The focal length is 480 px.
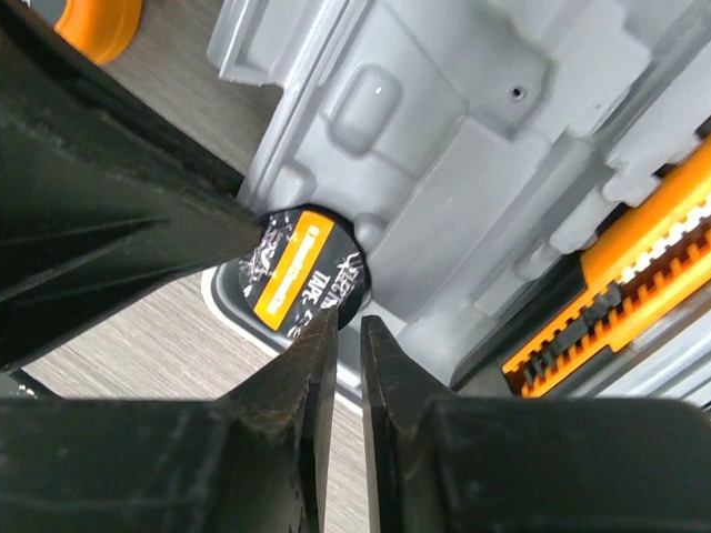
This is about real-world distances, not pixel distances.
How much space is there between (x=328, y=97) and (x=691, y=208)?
97 mm

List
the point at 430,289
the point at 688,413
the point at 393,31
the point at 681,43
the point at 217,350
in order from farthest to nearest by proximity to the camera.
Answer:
1. the point at 217,350
2. the point at 430,289
3. the point at 393,31
4. the point at 681,43
5. the point at 688,413

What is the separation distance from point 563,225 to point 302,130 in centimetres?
7.9

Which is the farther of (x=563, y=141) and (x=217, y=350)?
(x=217, y=350)

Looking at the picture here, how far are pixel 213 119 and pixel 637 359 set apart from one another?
150 millimetres

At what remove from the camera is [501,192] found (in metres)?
0.129

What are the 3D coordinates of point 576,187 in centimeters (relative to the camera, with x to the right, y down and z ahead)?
(5.8, -2.1, 12.5)

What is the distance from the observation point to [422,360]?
0.169 meters

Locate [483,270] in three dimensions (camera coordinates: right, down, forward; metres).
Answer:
(0.039, 0.001, 0.147)

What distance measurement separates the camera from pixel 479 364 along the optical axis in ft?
0.505

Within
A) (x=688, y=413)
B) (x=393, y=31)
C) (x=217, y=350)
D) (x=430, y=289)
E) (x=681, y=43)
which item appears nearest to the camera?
(x=688, y=413)

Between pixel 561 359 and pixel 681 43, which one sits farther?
pixel 561 359

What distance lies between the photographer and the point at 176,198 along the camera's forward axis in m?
0.116

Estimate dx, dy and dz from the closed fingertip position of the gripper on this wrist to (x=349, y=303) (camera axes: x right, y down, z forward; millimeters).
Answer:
(1, -5, 3)

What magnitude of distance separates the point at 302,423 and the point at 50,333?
7.8 centimetres

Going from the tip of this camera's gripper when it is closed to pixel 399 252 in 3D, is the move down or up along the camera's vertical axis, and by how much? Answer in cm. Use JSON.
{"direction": "up", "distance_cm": 2.1}

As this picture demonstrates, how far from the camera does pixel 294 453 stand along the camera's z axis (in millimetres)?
58

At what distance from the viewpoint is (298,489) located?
62 mm

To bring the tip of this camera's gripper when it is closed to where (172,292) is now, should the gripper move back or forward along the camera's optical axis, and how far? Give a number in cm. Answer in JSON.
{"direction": "forward", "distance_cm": 5.2}

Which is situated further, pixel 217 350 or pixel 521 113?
pixel 217 350

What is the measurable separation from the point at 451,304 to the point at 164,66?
0.403 ft

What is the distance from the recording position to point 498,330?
158mm

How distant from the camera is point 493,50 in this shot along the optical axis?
0.118m

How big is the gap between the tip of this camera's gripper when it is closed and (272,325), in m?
0.028

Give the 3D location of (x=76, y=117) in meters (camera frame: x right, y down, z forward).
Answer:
(-0.050, -0.027, 0.086)

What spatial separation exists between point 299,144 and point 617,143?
0.281 ft

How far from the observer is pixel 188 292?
0.655 ft
